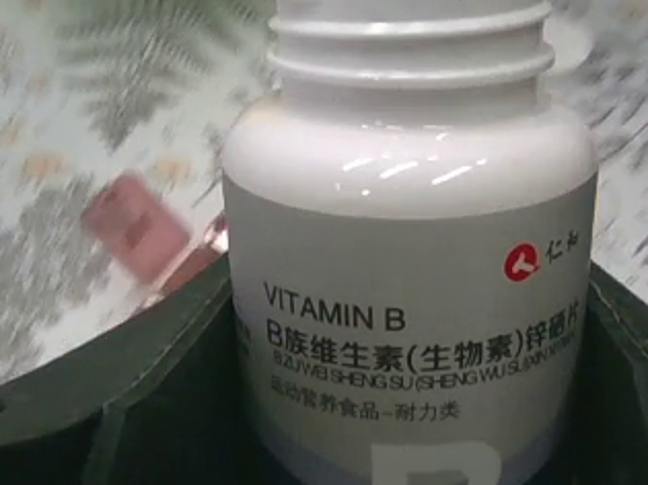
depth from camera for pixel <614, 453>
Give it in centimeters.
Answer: approximately 9.8 cm
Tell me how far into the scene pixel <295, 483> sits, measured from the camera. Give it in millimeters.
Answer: approximately 108 mm
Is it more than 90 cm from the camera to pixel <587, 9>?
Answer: no
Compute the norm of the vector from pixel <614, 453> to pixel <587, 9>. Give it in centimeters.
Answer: approximately 35.2 cm
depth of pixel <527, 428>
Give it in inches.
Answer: approximately 4.0 in
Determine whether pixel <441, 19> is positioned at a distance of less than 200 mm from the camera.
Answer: yes
